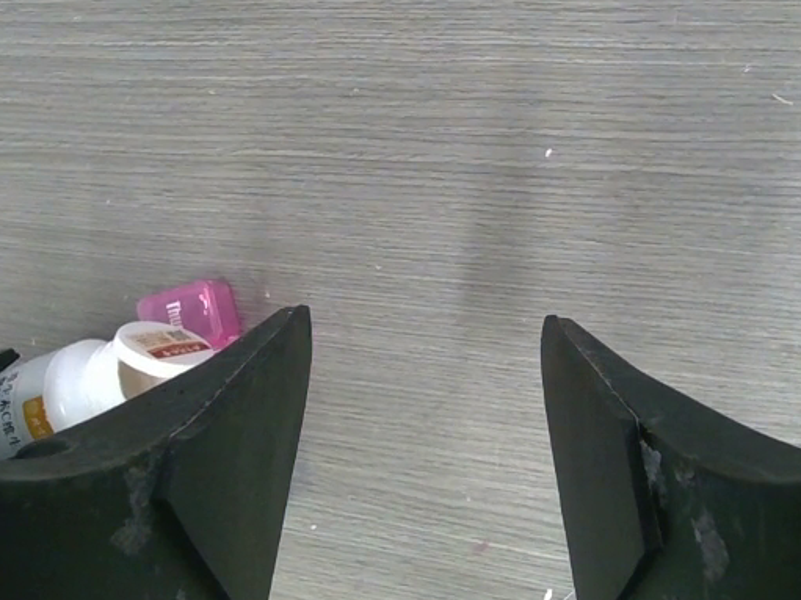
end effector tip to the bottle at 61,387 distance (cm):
18.8
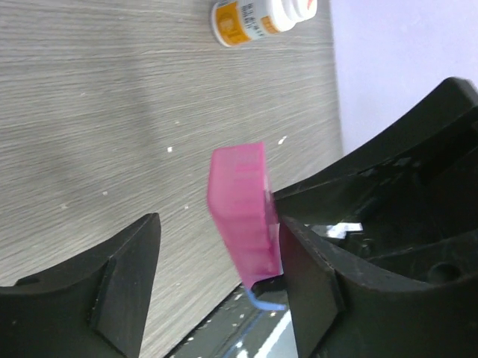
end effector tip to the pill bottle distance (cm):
26.3
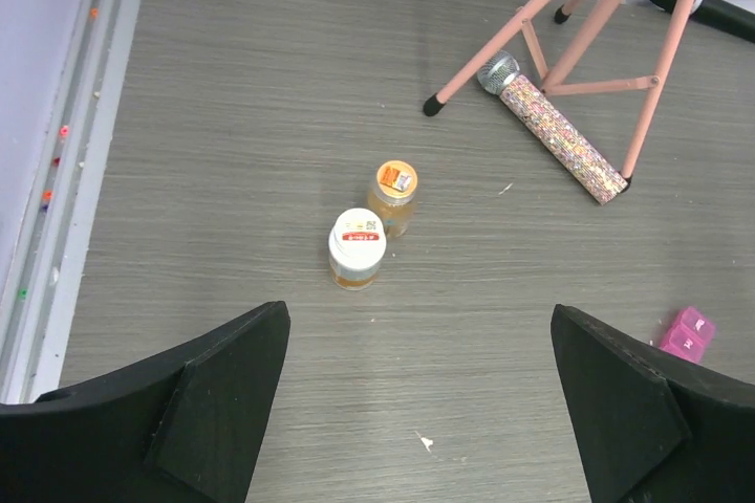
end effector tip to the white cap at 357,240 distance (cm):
22.7
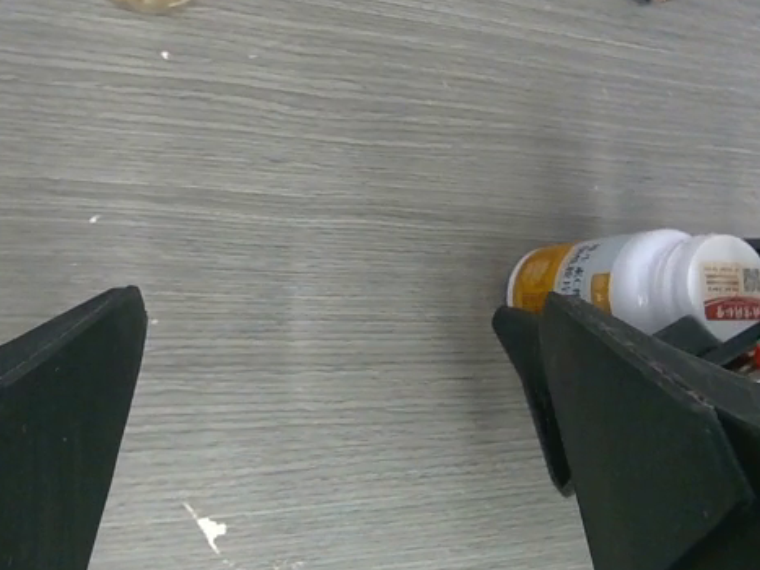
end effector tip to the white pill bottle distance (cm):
14.8
